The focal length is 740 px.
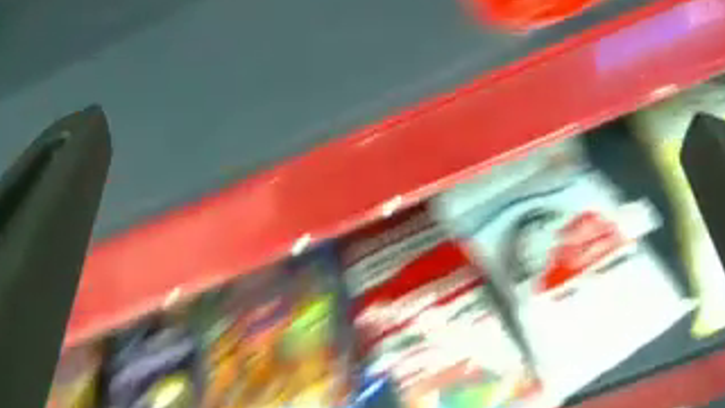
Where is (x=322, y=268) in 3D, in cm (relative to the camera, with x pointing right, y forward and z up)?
(-3.9, 75.8, -6.6)

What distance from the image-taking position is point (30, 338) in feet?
0.314

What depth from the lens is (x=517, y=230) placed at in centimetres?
68.3

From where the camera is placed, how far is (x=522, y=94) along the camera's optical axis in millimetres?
311

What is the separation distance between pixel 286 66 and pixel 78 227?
0.833ft

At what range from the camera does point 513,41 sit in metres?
0.311

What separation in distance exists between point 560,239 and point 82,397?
516 mm

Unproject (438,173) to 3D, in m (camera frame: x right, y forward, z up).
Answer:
(0.033, 0.325, 0.013)

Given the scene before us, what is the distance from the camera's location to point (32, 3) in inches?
19.87

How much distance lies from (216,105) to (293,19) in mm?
61

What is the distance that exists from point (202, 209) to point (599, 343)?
428mm

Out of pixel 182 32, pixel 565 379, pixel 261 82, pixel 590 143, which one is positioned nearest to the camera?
pixel 261 82

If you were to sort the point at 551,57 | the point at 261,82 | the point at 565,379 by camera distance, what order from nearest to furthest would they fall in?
the point at 551,57 < the point at 261,82 < the point at 565,379

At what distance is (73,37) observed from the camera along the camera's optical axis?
17.94 inches

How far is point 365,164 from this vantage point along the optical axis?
320 mm

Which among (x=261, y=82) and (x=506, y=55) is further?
(x=261, y=82)

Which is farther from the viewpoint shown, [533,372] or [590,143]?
[590,143]

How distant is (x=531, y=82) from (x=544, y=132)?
24mm

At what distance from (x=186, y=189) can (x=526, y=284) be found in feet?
1.334

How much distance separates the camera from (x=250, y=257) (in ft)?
1.106

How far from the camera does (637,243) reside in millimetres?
658

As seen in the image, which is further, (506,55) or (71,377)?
(71,377)

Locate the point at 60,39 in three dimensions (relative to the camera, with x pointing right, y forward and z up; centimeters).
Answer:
(-18.9, 46.0, 10.3)
